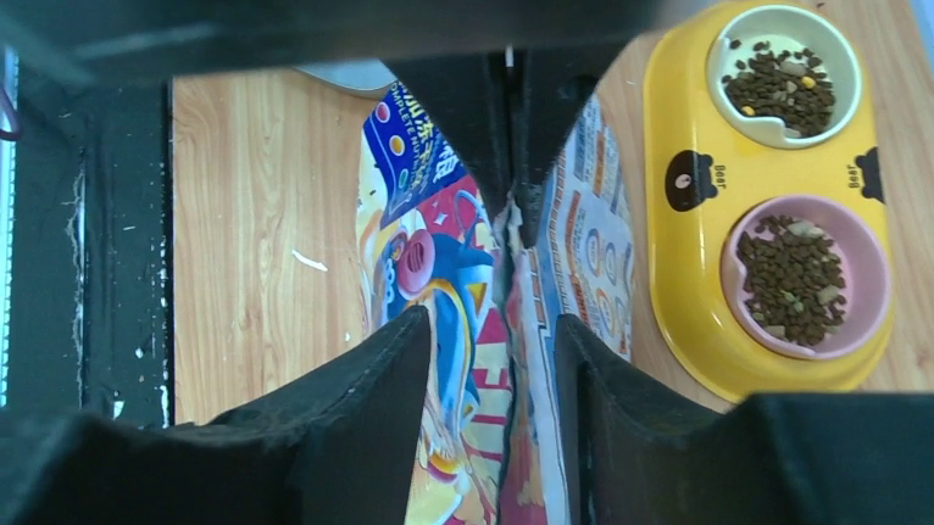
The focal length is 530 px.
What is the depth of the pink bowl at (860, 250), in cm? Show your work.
Real span ≈ 13.3 cm
Opposite edges: (722, 277), (890, 277)
Span in the image = 890 − 722 = 168 px
Distance = focal length × real span / span in the image = 530 × 13.3 / 168 = 42.0 cm
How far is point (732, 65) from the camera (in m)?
0.46
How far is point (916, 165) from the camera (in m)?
0.48
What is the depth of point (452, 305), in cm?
20.3
